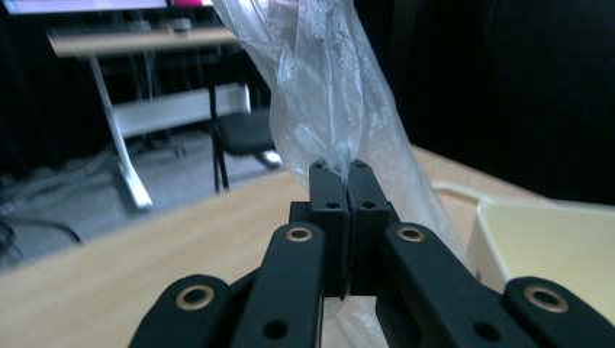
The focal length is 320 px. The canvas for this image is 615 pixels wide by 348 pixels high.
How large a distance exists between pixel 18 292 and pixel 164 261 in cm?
16.1

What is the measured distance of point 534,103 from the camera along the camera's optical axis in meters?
1.164

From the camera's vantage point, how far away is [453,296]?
0.183 ft

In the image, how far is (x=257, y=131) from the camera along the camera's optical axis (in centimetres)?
121.8

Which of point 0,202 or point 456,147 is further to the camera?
point 0,202

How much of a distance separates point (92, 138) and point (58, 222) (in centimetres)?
66.3

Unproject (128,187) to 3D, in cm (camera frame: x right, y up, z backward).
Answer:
(-95.9, -7.2, -167.7)

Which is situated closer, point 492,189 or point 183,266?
point 183,266

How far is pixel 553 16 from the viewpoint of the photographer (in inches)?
41.70

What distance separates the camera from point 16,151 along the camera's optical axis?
1.713 metres

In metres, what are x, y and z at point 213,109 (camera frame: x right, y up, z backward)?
(-0.319, 0.221, -1.071)

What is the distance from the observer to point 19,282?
1.247 ft

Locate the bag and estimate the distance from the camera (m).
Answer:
(329, 93), 0.125 m

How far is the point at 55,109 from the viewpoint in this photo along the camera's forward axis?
5.720 feet

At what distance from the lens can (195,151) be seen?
6.748ft

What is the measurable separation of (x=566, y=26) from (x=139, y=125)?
195.5 cm

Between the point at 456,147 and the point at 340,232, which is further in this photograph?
the point at 456,147

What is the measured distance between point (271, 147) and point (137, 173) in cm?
110.1
